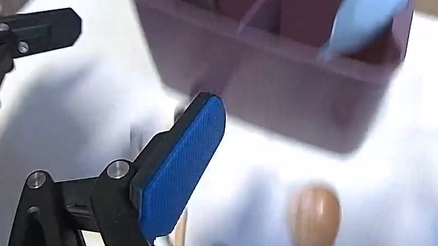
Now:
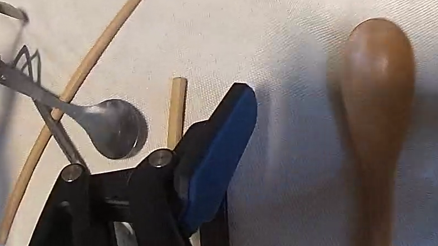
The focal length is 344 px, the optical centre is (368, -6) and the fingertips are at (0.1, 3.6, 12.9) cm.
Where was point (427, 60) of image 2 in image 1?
[350, 208]
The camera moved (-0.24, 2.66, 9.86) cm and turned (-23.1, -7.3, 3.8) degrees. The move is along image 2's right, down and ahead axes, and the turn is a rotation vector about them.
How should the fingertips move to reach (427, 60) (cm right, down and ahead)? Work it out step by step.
In image 1: (350, 208)
Lens distortion: too large to triangulate
Depth ≈ 13.9 cm
Right of the camera = (x - centre x) · depth / focal length = (427 - 368) · 13.9 / 344 = 2.4 cm
Down from the camera = (y - centre y) · depth / focal length = (60 - (-6)) · 13.9 / 344 = 2.7 cm
Offset = (right, down, depth) - fingertips = (2.4, 2.7, 13.9) - (0.1, 3.6, 12.9) = (2.3, -0.9, 1.0) cm
Would closing now pinch that exact spot? maybe
